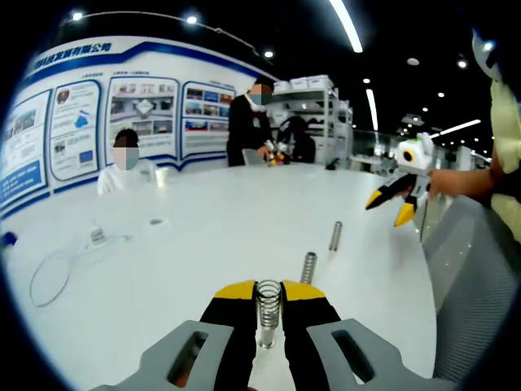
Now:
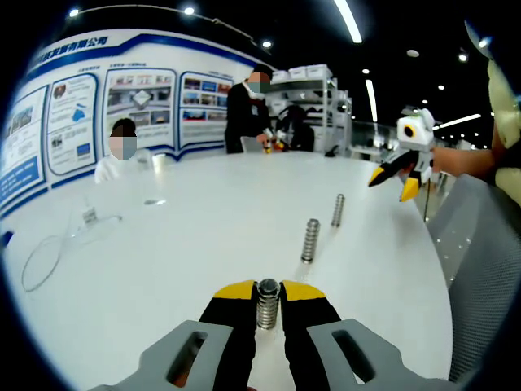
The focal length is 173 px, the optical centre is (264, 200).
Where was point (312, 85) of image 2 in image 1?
[313, 96]
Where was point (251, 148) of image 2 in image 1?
[253, 161]
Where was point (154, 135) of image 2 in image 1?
[156, 145]
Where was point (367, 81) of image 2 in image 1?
[368, 91]
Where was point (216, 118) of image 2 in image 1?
[218, 128]
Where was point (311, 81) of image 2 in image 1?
[312, 91]
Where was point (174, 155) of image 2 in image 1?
[176, 165]
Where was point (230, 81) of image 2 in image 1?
[232, 91]
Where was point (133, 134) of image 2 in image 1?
[135, 145]
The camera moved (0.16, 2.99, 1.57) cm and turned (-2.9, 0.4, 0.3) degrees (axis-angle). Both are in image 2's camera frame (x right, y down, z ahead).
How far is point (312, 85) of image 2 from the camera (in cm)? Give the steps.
Same point in image 1: (313, 96)
Lens distortion: too large to triangulate
Depth ≈ 215.8 cm
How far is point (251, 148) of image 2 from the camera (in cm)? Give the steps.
Same point in image 1: (253, 161)
Lens distortion: small
Without the rotation = (253, 161) rotated by (2.9, -0.4, -0.3) degrees = (251, 152)
Disparity in y = 152 - 148 = 4 px, too small to triangulate
Depth ≈ 150.0 cm
